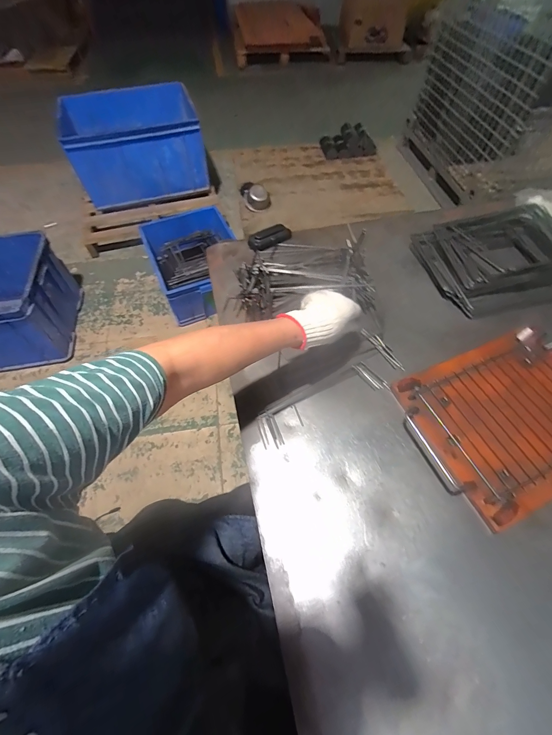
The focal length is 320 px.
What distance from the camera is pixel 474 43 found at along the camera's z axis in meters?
1.651

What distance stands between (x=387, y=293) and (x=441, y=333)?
0.131m

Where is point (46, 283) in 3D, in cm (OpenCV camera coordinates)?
(-96.0, -35.1, 133.1)

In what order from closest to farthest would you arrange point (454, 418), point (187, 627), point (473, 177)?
point (187, 627) → point (454, 418) → point (473, 177)

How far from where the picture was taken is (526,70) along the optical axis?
1383mm

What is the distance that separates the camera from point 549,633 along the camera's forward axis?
0.378 metres

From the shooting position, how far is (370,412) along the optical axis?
1.745 ft

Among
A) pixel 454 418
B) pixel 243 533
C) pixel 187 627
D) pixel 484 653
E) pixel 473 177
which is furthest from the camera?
pixel 473 177

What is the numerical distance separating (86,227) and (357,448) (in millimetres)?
2012

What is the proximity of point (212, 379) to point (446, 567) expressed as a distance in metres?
0.390

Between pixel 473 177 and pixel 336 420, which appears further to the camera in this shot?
pixel 473 177

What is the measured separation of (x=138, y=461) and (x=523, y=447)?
116.4 cm

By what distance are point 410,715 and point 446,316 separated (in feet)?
1.935

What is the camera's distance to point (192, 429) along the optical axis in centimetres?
126.7

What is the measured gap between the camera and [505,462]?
47.1cm

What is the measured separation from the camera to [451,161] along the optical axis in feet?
6.030

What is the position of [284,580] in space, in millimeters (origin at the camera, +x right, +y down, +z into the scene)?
(11, 279, 416)

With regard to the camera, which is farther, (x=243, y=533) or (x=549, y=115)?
(x=549, y=115)

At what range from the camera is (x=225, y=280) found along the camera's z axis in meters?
0.709

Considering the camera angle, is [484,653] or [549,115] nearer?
[484,653]

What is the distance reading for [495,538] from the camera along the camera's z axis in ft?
1.415

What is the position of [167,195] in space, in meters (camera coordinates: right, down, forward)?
(-0.655, -1.037, 1.921)

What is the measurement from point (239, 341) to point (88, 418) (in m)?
0.198
